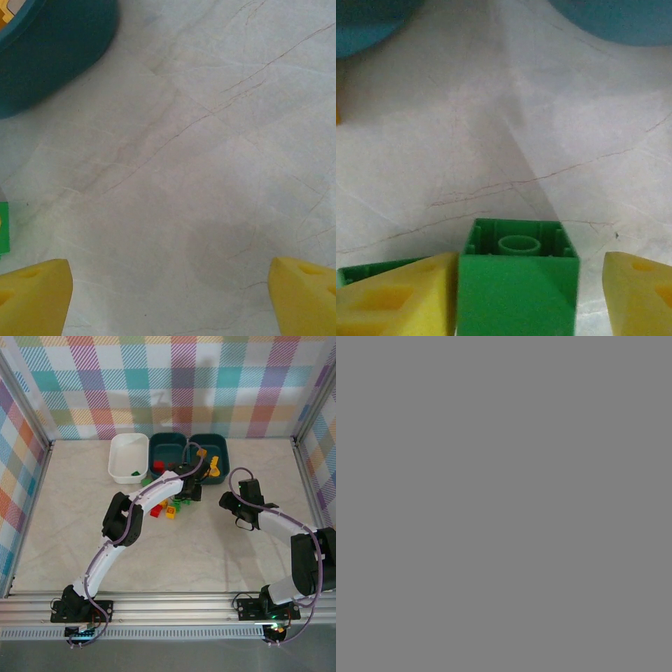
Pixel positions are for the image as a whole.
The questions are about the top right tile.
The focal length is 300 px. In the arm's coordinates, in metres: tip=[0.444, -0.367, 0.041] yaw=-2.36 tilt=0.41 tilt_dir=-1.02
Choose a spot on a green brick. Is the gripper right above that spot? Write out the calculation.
Green brick: at (517, 283)
Where the gripper would land: (533, 267)
Error right in the image ≈ -0.006 m
Error up in the image ≈ 0.003 m
Image right, in the arm's axes = (cos(yaw), sin(yaw)) = (cos(-2.36), sin(-2.36)) = (-0.710, -0.704)
Image up, in the arm's axes = (-sin(yaw), cos(yaw)) = (0.704, -0.710)
Move = error right · image right + error up · image up = -0.006 · (-0.710, -0.704) + 0.003 · (0.704, -0.710) = (0.006, 0.002) m
Goal = tip + move = (0.444, -0.367) + (0.006, 0.002) = (0.450, -0.365) m
Length of the move = √(0.006² + 0.002²) = 0.006 m
Lined up (within 0.02 m)? 0.006 < 0.02, so yes
